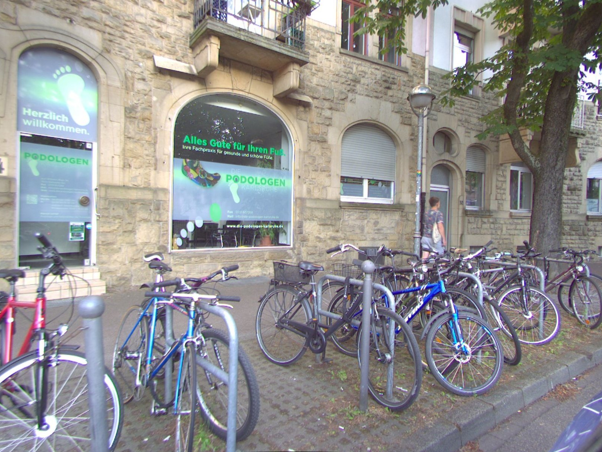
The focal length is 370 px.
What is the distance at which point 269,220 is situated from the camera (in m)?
8.45

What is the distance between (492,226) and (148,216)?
34.4 ft

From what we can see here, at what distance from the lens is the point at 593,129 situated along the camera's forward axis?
13.4 m

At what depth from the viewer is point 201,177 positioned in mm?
7229

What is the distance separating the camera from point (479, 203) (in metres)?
12.7

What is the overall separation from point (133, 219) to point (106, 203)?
0.50 m

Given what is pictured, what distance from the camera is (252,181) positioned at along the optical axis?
7.90 metres

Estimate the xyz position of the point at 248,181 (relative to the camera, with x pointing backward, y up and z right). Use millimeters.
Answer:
(-7837, 908, -1111)

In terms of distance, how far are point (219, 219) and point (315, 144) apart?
296cm

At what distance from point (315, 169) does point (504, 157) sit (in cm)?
716

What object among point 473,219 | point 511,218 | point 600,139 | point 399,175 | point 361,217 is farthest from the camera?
point 600,139

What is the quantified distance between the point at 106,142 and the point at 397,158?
23.9 ft

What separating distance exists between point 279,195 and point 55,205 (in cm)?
423

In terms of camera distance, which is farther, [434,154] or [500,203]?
[500,203]

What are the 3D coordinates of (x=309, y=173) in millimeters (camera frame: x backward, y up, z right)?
(-8738, 1181, 185)

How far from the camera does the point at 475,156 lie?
1204cm

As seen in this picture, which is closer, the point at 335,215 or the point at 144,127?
the point at 144,127

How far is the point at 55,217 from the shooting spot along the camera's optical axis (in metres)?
5.84

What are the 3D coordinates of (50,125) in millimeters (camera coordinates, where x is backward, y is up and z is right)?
(-5720, 1501, -3888)

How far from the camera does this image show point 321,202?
8902 mm

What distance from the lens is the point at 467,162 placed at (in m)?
11.7

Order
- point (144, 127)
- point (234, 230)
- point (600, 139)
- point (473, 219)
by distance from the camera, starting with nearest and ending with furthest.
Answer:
point (144, 127)
point (234, 230)
point (473, 219)
point (600, 139)

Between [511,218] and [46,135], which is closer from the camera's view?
[46,135]
